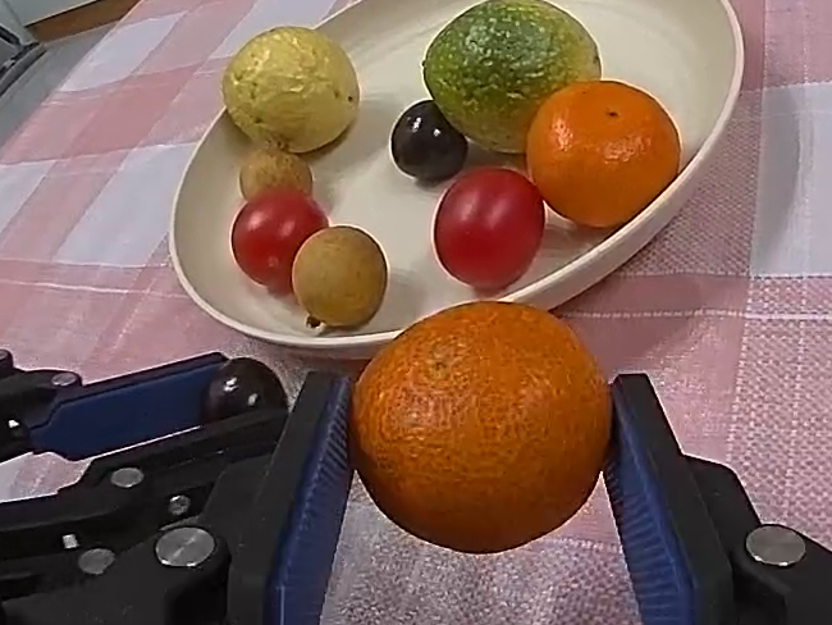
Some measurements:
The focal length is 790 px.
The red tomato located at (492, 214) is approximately 3cm in width.
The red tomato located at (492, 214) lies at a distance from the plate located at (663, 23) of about 11cm.
